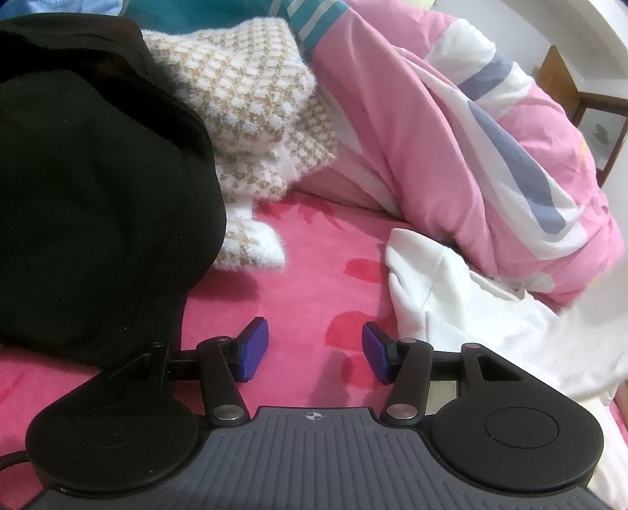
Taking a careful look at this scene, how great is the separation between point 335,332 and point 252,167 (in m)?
0.13

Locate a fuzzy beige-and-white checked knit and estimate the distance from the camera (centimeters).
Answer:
(251, 110), 16.3 centimeters

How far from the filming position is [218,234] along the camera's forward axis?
126 millimetres

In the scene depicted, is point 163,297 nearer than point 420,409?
No

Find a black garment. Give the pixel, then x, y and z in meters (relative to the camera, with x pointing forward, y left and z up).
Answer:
(98,196), at (0.085, 0.080, 0.023)

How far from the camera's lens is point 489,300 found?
332mm

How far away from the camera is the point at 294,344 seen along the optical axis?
162 millimetres

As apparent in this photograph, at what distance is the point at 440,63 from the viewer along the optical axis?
27.7 centimetres

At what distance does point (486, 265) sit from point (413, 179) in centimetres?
19.4

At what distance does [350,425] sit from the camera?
0.06 metres

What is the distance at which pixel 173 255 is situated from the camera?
0.362 feet

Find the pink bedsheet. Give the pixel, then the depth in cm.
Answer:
(314,275), 22.9 cm

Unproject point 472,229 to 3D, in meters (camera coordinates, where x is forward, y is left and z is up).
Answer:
(0.344, -0.203, 0.037)

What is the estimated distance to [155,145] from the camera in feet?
0.35

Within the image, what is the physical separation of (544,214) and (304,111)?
1.183ft

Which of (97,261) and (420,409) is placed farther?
(97,261)

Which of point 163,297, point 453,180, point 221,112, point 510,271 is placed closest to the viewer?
point 163,297

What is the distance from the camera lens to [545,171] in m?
0.30

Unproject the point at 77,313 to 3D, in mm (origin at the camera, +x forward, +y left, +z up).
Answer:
(83, 91, -21)

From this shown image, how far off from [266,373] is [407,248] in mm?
194
